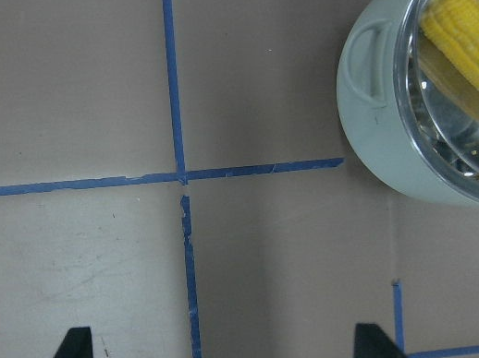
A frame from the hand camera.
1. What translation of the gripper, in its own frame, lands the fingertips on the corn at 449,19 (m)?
right: 0.225 m, up: 0.179 m and forward: 0.251 m
